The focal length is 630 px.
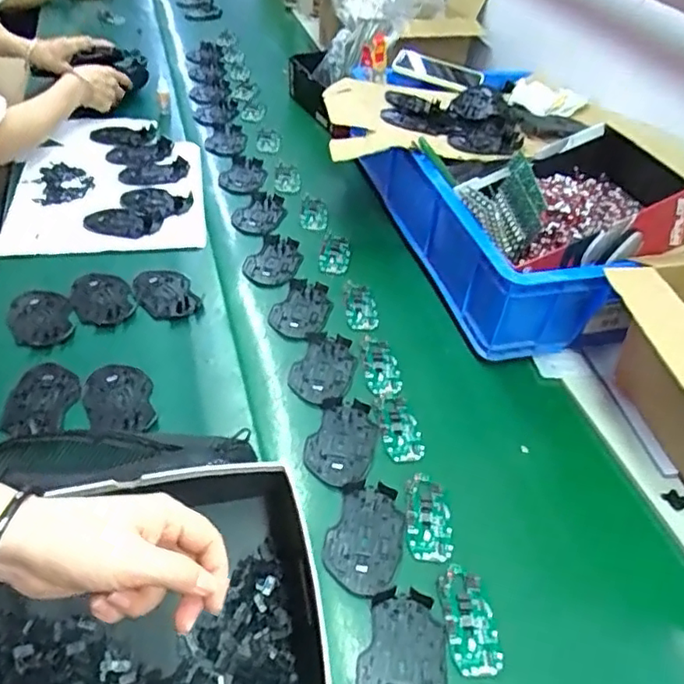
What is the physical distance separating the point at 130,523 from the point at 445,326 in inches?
22.89

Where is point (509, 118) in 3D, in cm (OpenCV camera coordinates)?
(28.2, -37.7, 105.7)

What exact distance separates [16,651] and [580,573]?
0.522 metres

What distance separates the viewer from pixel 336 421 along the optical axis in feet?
2.428

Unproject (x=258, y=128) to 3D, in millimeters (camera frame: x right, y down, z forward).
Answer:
(-169, -432, 1263)

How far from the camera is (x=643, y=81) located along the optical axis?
1.023 m

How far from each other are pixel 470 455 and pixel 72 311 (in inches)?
21.38

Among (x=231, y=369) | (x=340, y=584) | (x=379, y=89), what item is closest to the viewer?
(x=340, y=584)

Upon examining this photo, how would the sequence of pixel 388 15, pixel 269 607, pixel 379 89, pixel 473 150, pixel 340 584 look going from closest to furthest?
pixel 269 607 < pixel 340 584 < pixel 473 150 < pixel 379 89 < pixel 388 15

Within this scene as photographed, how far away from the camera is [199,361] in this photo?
77.8cm

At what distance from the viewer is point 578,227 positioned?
80.5cm

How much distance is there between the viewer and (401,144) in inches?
36.36

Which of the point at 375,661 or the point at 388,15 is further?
the point at 388,15

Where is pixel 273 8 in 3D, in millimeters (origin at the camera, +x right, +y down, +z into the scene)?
(-210, -1017, 1909)

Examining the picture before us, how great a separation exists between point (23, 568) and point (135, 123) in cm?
102.7

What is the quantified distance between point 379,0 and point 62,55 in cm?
65.8

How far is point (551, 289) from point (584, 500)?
247 mm

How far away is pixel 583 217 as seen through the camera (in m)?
0.806

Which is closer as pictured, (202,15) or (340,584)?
(340,584)

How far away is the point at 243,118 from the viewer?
4.214 ft

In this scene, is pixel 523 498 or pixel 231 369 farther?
pixel 231 369

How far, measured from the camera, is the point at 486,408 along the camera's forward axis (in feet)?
2.525

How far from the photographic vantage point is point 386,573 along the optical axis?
0.595 meters
